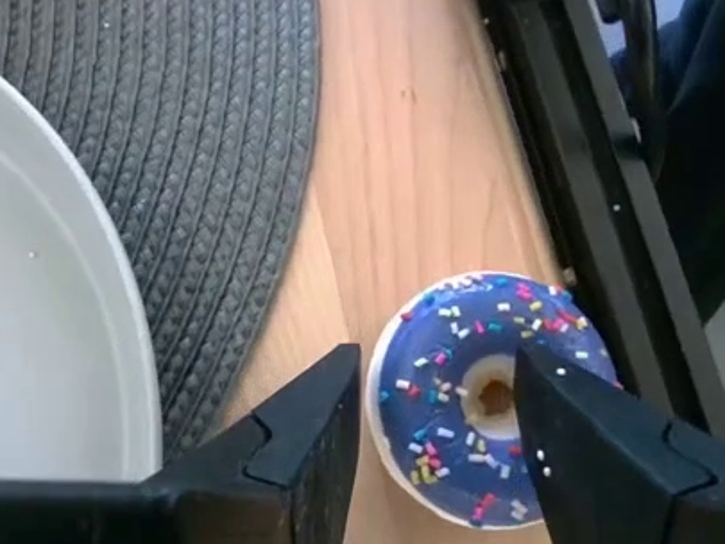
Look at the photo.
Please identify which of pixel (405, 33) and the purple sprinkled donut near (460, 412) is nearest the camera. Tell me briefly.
The purple sprinkled donut near (460, 412).
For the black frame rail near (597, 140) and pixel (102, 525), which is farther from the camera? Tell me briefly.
The more distant is the black frame rail near (597, 140).
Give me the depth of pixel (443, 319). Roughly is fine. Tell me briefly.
Roughly 0.12 meters.
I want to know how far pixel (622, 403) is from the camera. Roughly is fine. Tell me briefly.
About 0.08 meters from the camera.
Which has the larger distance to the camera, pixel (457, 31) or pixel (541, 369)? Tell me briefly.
Pixel (457, 31) is the farther one.
